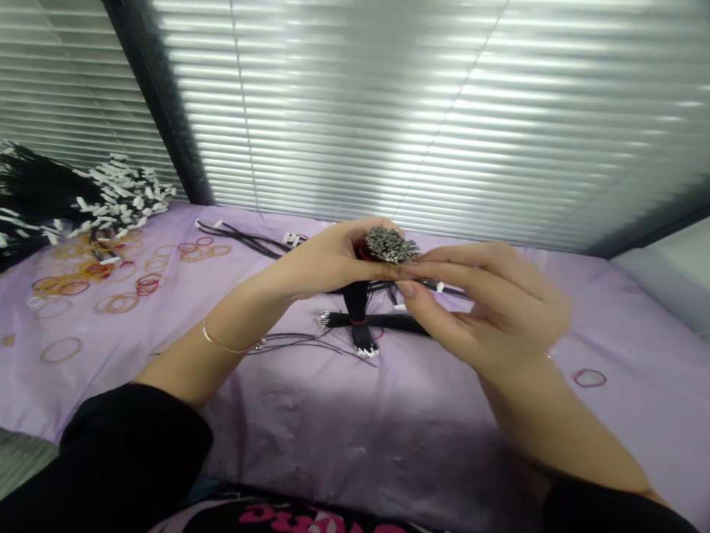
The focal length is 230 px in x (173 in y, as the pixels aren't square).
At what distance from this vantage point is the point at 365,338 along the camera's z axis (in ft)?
1.143

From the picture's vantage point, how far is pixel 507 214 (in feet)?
2.054

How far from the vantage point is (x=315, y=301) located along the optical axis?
402mm

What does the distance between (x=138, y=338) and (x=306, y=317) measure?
245mm

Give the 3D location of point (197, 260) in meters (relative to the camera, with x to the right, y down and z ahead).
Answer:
(-0.317, -0.017, 0.416)

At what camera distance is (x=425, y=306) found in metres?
0.151

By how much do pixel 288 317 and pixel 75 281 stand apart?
1.279ft

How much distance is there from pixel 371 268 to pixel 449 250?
1.94 inches

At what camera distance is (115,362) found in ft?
0.803

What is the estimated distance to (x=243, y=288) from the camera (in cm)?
16.8

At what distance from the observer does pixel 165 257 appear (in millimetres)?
399

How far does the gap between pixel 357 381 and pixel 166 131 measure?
2.288ft

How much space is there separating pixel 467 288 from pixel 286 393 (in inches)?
10.91

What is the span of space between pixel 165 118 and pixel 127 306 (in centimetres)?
48.5

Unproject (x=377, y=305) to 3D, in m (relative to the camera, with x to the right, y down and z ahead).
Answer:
(0.036, 0.092, 0.425)

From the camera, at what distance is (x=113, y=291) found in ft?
1.055

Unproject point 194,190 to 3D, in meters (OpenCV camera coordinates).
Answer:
(-0.415, -0.264, 0.534)

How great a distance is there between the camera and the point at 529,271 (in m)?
0.147
